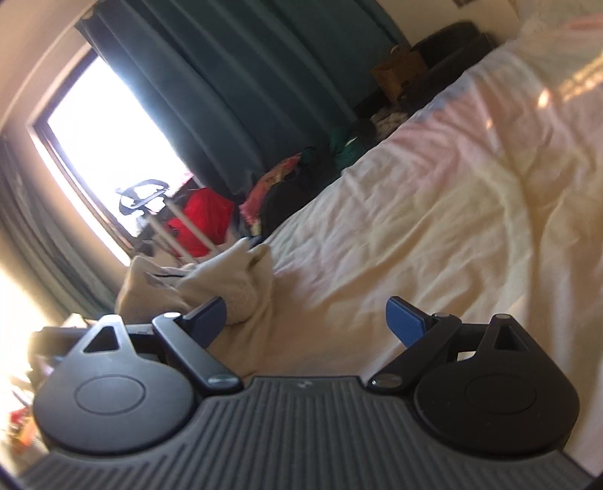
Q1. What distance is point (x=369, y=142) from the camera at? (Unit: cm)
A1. 107.7 cm.

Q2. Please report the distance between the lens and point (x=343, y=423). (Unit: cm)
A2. 4.4 cm.

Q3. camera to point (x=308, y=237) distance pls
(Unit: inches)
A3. 19.7 in.

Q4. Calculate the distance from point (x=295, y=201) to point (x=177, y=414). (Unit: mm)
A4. 1026 mm.

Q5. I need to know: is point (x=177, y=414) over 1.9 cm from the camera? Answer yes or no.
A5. Yes.

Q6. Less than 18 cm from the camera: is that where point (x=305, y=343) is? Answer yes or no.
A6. No.

